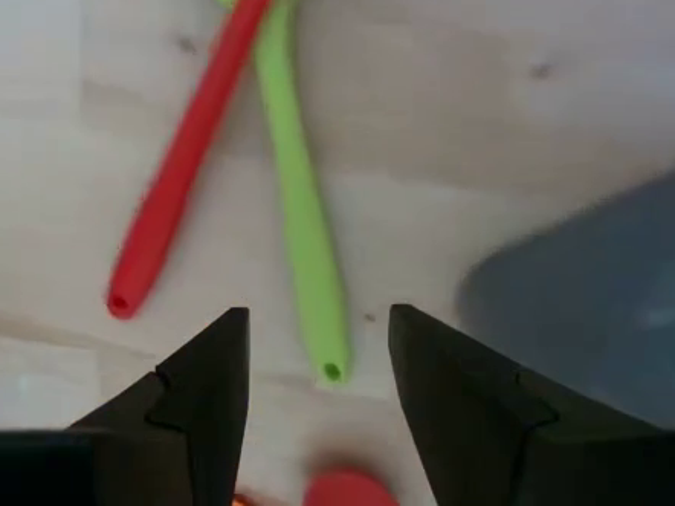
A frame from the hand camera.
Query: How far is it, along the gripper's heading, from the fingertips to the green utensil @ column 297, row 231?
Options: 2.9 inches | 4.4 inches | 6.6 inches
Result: 2.9 inches
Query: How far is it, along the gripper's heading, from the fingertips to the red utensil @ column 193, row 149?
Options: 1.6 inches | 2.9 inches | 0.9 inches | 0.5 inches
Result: 2.9 inches
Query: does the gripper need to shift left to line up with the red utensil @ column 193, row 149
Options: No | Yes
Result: Yes
